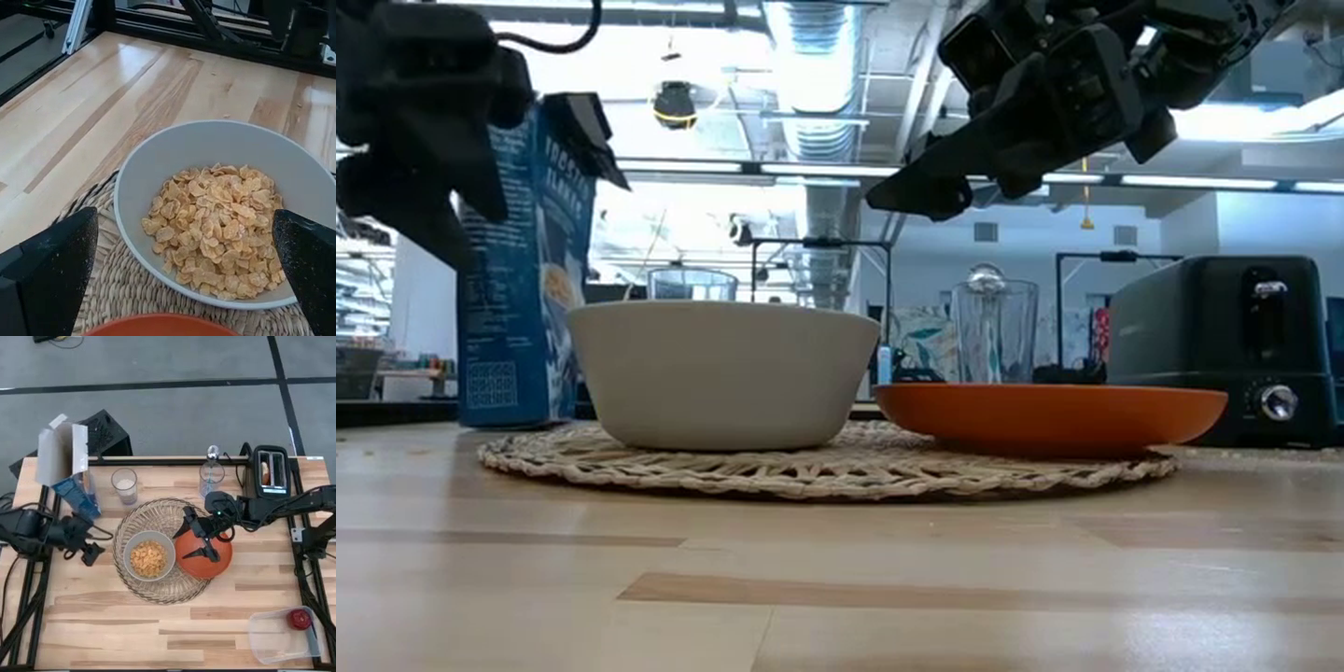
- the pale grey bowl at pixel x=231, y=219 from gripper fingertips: 140 mm
